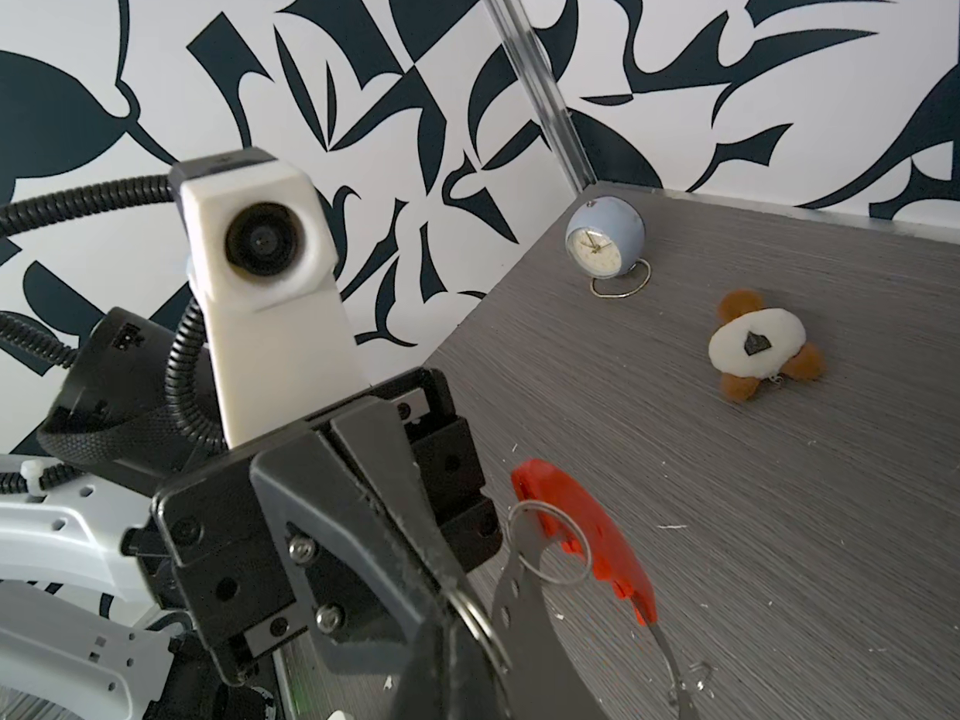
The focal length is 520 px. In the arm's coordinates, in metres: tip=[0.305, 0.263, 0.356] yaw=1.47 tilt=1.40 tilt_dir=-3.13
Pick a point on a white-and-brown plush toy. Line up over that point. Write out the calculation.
White-and-brown plush toy: pixel (758, 347)
Going straight down, the gripper lands: below the picture
Gap right in the picture ≈ 0.135 m
Gap up in the picture ≈ 0.306 m
Picture right, in the arm's axes = (cos(yaw), sin(yaw)) = (cos(1.47), sin(1.47)) = (0.101, 0.995)
Picture up, in the arm's axes = (-sin(yaw), cos(yaw)) = (-0.995, 0.101)
Move = gap right × picture right + gap up × picture up = 0.135 × (0.101, 0.995) + 0.306 × (-0.995, 0.101) = (-0.291, 0.165) m
New position = tip + move = (0.305, 0.263) + (-0.291, 0.165) = (0.014, 0.428) m
Distance to move = √((-0.291)² + 0.165²) = 0.335 m
Lined up to begin with (within 0.02 m)? 0.335 ≥ 0.02, so no
